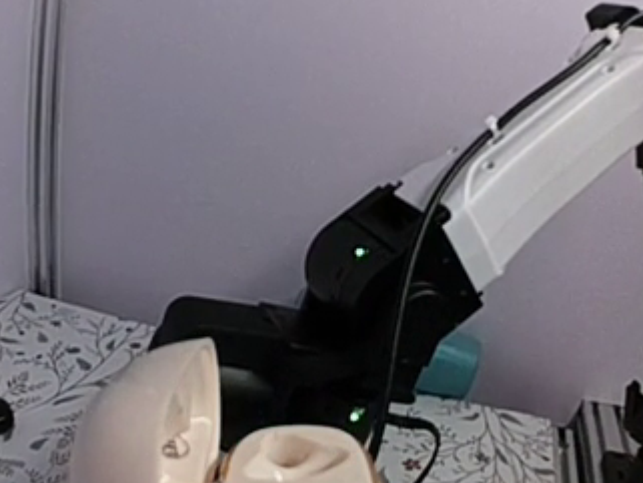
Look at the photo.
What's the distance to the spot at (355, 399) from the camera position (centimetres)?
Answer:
Approx. 33.4 centimetres
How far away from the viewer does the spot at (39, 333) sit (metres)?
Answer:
Approx. 0.765 metres
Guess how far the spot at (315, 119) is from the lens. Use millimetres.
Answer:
Approx. 762 millimetres
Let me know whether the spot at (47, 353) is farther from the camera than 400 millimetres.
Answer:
Yep
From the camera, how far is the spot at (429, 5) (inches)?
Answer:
Approx. 27.4 inches
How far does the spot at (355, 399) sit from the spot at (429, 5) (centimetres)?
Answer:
Approx. 49.9 centimetres
